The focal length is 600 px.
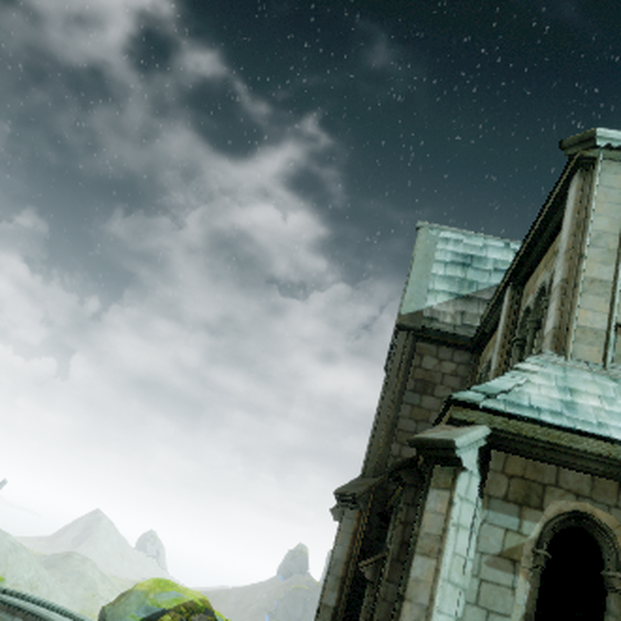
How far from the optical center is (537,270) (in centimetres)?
1427

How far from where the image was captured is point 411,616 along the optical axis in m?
7.36

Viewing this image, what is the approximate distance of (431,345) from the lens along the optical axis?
1978 cm

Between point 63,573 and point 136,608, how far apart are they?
47.0m

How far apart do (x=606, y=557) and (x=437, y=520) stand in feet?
6.83

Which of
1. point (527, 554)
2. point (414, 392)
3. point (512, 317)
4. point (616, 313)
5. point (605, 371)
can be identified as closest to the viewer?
point (527, 554)

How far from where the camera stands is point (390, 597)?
10.4 m

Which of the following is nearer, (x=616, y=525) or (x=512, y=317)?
(x=616, y=525)

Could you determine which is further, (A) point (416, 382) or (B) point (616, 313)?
(A) point (416, 382)

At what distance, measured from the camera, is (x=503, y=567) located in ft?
25.5

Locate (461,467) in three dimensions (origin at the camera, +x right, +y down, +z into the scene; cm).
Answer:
(185, 204, 796)

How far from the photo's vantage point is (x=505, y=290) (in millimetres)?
15868

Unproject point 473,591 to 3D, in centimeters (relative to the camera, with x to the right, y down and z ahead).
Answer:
(195, 351, 763)

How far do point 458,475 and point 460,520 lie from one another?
55 cm

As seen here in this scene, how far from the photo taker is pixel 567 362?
9783 millimetres

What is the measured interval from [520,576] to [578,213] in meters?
6.24

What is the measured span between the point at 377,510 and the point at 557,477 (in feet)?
32.8

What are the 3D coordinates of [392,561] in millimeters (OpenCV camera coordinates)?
(1372, 4476, 10704)

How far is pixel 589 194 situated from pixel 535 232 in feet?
8.15

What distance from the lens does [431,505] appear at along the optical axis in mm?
7961

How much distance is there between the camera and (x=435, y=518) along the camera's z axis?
7.83 m

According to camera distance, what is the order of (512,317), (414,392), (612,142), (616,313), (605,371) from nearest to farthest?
(605,371)
(616,313)
(612,142)
(512,317)
(414,392)
